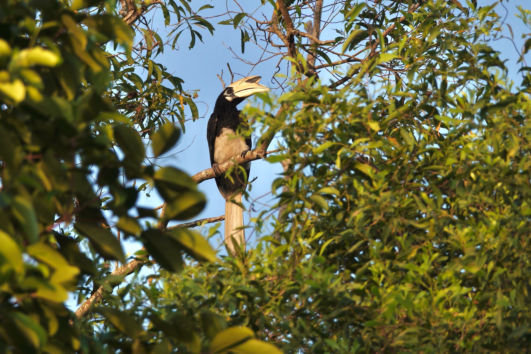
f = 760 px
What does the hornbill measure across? 0.6 feet.
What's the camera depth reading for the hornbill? 10.7 feet.
